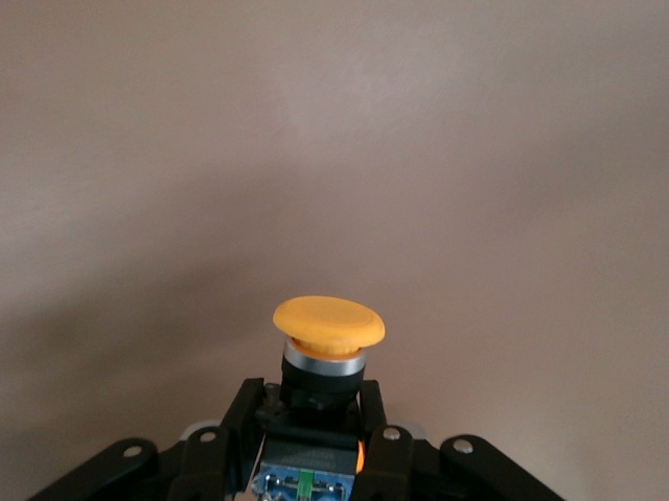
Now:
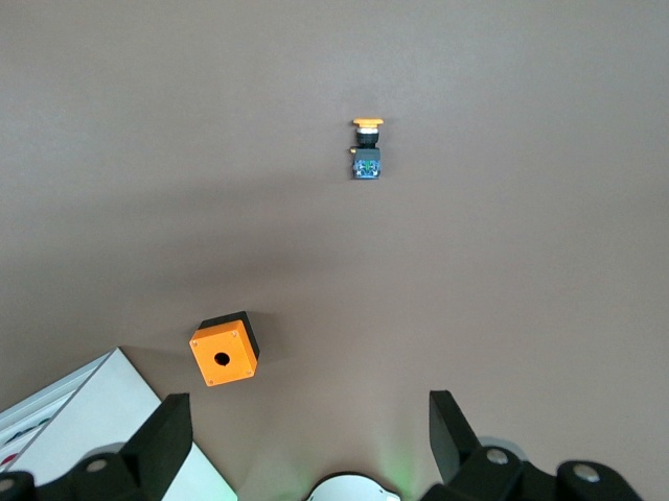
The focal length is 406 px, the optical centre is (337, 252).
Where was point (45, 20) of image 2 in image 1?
[24, 91]
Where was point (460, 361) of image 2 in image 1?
[625, 407]
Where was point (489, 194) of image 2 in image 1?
[642, 197]
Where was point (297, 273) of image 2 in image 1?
[414, 350]
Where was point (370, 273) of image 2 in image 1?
[505, 328]
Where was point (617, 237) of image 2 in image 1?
out of view
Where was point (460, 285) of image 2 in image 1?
[616, 317]
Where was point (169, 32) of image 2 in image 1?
[199, 72]
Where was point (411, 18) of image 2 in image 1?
out of view
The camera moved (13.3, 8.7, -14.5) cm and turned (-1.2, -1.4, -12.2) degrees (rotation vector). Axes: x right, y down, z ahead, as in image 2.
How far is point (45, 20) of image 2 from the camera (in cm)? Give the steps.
Same point in image 1: (24, 91)
Lens distortion: small
With the camera's turn undone = (24, 91) rotated by (1.2, 1.4, 12.2) degrees = (78, 23)
Disparity in x = 78 − 45 = 33 px
Pixels from centre = 78 − 337 = -259 px
Depth = (focal length × move right − pixels from centre × move ahead) ÷ disparity = (406 × 13.3 − (-259) × (-14.5)) ÷ 33 = (5399.8 − 3755.5) ÷ 33 = 1644.3 ÷ 33 = 49.8 cm
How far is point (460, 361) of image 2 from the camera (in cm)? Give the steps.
Same point in image 1: (625, 407)
Lens distortion: small
With the camera's turn undone = (625, 407) rotated by (1.2, 1.4, 12.2) degrees = (598, 458)
Disparity in x = 598 − 460 = 138 px
Pixels from centre = 598 − 337 = 261 px
Depth = (focal length × move right − pixels from centre × move ahead) ÷ disparity = (406 × 13.3 − 261 × (-14.5)) ÷ 138 = (5399.8 − (-3784.5)) ÷ 138 = 9184.3 ÷ 138 = 66.6 cm
